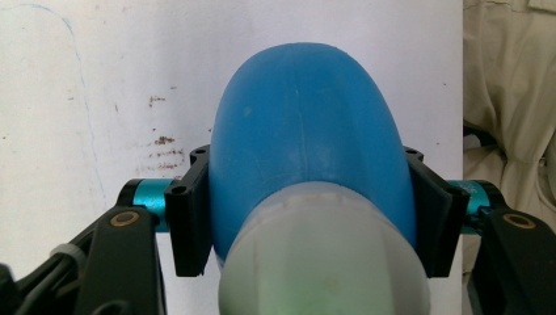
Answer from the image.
Between pixel x=408, y=29 and pixel x=134, y=247, the one lying at greater depth is pixel x=408, y=29.
The camera sees pixel x=113, y=159 at a depth of 9.3 inches.
The image puts pixel x=66, y=50 at a depth of 9.0 inches.
The image puts pixel x=458, y=133 at a depth of 8.5 inches.
The depth of pixel x=283, y=172 is 3.0 inches.
The blue bottle @ x=308, y=143 is at a depth of 3.1 inches.
A string stretched from the blue bottle @ x=308, y=143 to pixel x=458, y=133 would measure 7.5 inches.
Pixel x=491, y=202 lies at roughly 3.2 inches from the camera.
